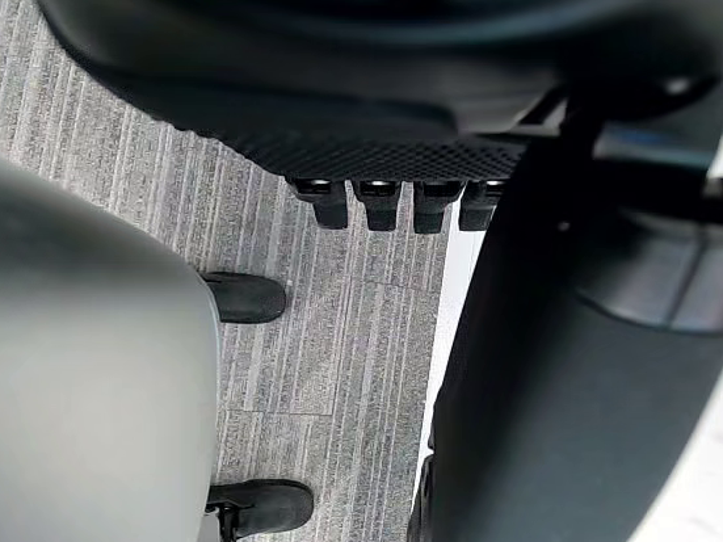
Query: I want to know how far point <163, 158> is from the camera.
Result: 22.0 inches
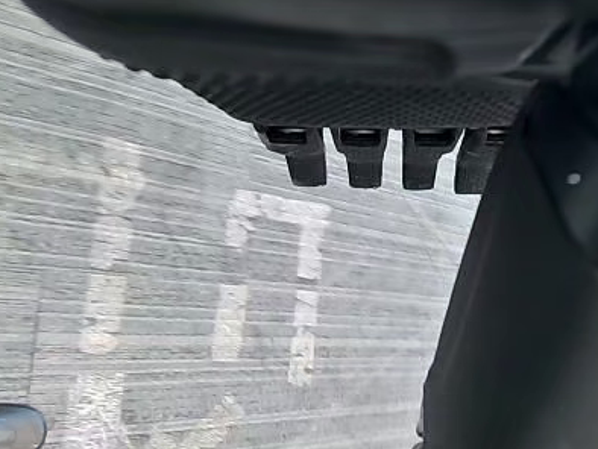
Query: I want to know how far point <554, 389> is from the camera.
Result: 1.7 inches
